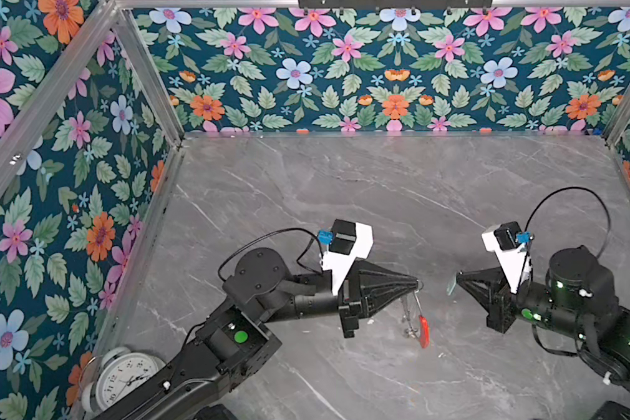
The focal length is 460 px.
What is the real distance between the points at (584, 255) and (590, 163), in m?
0.693
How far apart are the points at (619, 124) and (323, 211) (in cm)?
81.4
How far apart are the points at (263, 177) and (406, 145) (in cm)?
38.3
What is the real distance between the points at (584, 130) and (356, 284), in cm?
96.8
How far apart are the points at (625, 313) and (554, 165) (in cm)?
64.0
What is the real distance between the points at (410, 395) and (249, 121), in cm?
79.2
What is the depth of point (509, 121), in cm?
124.2
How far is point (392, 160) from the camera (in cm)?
117.7
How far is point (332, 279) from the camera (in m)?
0.577
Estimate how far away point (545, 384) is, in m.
0.838
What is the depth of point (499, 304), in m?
0.623
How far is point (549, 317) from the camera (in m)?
0.606
